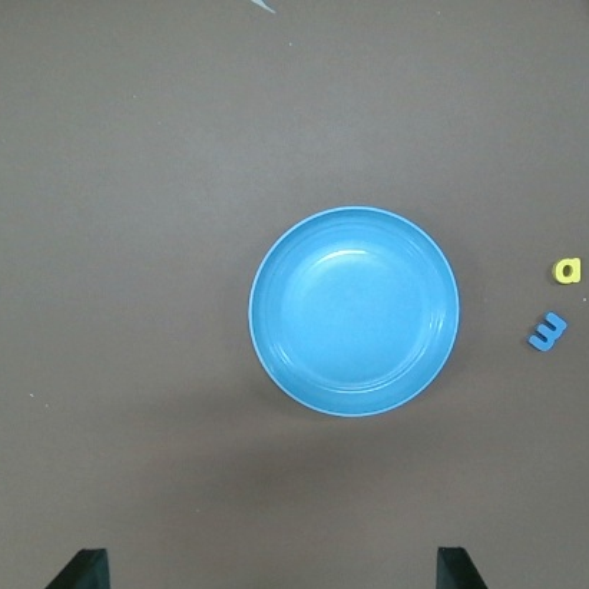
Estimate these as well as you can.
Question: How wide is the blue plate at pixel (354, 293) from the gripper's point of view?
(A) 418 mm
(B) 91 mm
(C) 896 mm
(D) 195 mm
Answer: D

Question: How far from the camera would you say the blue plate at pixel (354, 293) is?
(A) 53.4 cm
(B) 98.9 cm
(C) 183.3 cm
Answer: A

